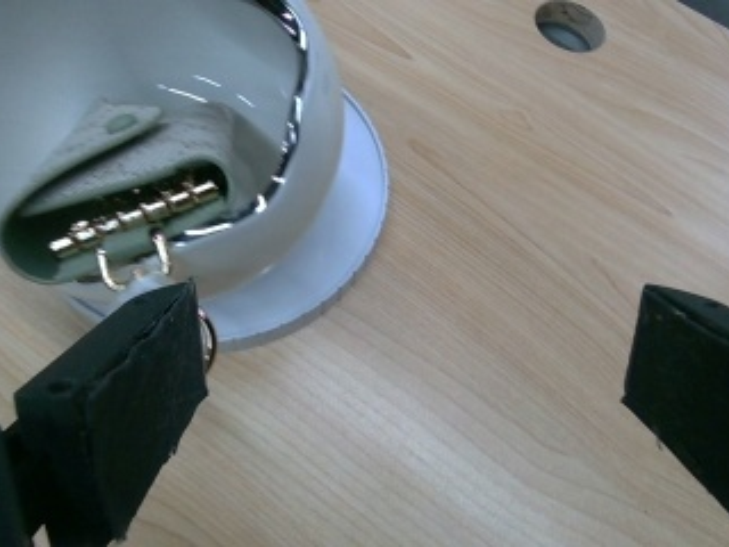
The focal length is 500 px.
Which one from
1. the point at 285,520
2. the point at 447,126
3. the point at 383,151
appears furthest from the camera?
the point at 447,126

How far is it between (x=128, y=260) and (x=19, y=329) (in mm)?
114

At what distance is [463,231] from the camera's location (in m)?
0.253

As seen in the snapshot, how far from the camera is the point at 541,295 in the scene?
24.4 cm

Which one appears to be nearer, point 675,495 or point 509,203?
point 675,495

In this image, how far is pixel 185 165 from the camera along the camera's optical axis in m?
0.138

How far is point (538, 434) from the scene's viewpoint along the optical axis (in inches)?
8.46

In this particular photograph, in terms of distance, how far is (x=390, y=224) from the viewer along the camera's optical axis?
25.0 cm

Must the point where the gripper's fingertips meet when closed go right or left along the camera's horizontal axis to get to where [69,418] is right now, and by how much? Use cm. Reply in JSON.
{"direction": "left", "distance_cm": 4.5}

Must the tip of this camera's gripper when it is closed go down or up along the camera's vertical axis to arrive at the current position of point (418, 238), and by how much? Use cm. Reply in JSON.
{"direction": "up", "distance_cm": 2.4}

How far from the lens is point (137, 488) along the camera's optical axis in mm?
71

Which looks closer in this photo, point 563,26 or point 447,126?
point 447,126

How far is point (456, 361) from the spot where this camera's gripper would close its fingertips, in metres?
0.121

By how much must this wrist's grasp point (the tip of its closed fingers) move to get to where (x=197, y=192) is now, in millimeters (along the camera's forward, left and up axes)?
(28, 57, 29)

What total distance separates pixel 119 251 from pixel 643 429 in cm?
22.4

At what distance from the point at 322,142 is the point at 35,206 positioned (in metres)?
0.081

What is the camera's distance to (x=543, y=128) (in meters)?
0.289

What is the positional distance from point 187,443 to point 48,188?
0.112 m

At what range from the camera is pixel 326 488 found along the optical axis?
0.197m

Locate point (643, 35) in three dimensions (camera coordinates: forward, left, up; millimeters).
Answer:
(335, -191, 163)

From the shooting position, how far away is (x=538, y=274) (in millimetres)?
248

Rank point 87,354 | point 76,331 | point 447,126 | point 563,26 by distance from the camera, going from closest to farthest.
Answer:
point 87,354, point 76,331, point 447,126, point 563,26

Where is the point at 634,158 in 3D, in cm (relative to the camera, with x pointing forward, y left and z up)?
(28.7, -15.9, 6.8)

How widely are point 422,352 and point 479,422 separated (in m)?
0.039

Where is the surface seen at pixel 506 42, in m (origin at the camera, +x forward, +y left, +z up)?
(0.316, -0.092, 0.149)

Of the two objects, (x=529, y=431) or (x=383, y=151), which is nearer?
(x=529, y=431)

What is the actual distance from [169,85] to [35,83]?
4.9 cm
